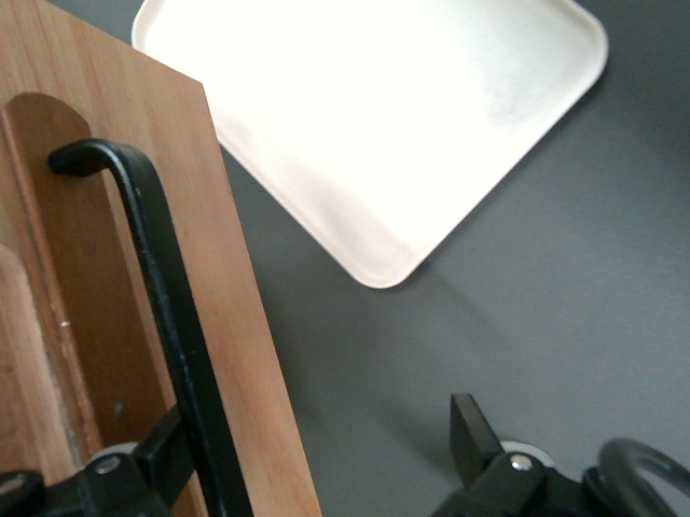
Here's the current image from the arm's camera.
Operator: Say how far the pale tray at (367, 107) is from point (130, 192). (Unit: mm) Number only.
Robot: 283
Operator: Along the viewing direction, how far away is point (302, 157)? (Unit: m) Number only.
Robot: 0.390
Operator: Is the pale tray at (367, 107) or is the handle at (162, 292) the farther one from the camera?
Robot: pale tray
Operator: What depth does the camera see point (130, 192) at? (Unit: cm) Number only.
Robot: 12.2
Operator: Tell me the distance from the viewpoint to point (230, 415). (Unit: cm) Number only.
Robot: 17.5
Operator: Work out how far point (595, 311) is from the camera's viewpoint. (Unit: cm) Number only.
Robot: 32.9
